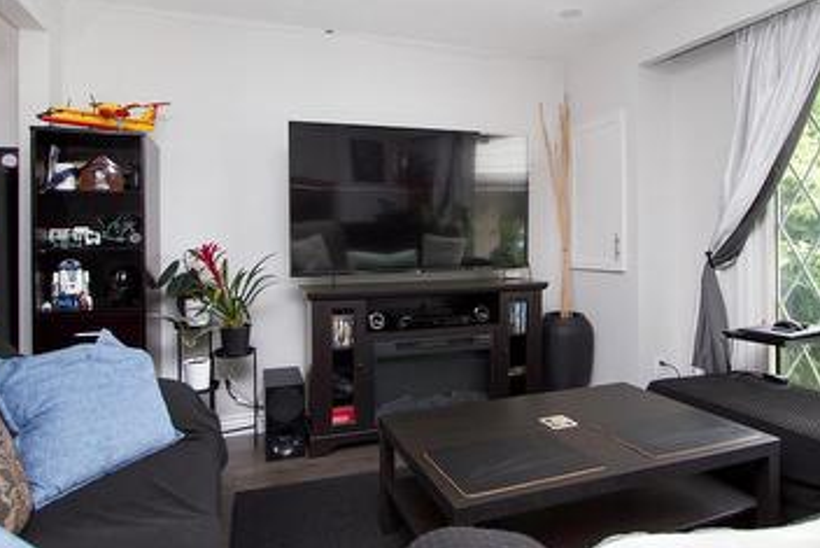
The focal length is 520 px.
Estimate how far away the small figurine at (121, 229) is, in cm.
256.5
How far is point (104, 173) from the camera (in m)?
2.453
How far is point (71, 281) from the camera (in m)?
2.424
